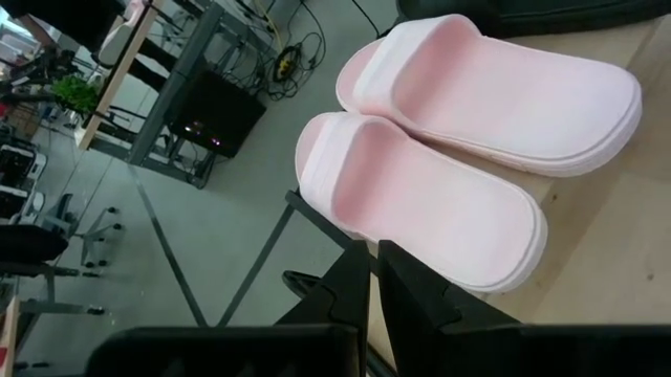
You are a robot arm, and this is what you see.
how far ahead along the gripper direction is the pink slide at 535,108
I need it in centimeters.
13.0cm
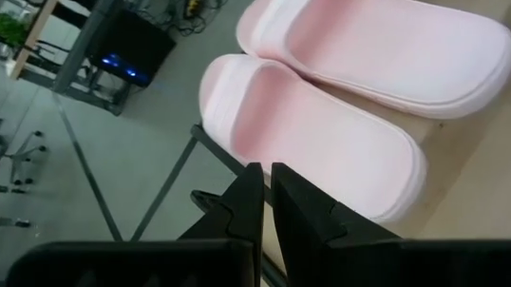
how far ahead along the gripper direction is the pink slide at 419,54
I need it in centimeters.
12.6cm
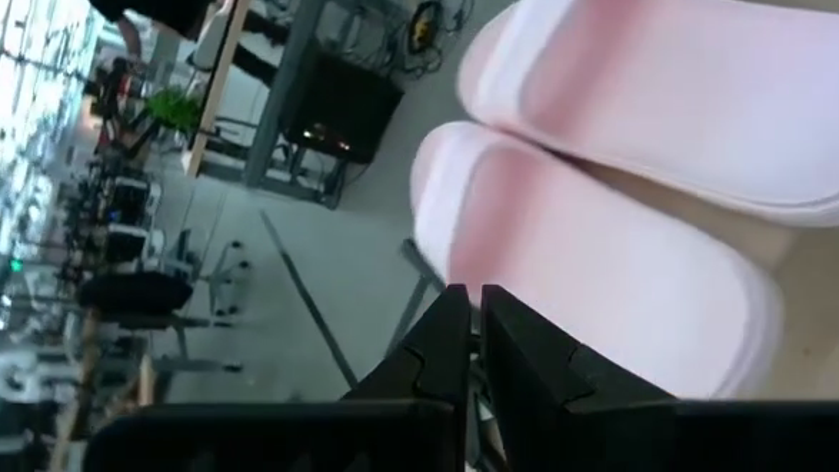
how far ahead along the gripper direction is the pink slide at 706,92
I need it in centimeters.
10.9cm
